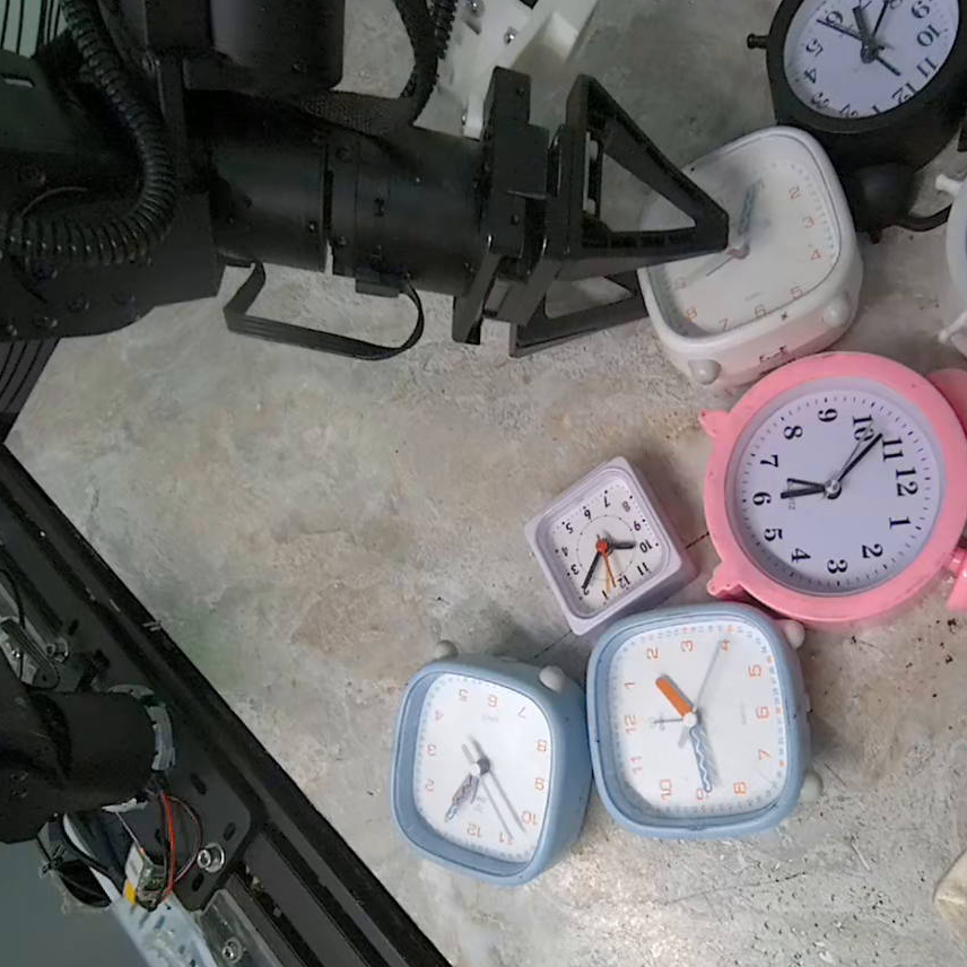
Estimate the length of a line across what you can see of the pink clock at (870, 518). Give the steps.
True span: about 10.2 cm
Edges: (861, 354), (876, 617)
Span in pixels = sqrt((876 - 861)^2 + (617 - 354)^2) = 263 px
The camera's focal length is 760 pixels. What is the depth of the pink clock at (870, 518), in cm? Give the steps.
Distance = focal length * true span / span in pixels = 760 * 10.2 / 263 = 29.5 cm
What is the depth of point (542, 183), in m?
0.269
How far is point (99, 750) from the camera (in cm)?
41.7
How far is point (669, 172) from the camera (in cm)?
30.6
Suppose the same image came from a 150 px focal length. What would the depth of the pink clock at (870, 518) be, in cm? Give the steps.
Distance = focal length * true span / span in pixels = 150 * 10.2 / 263 = 5.8 cm
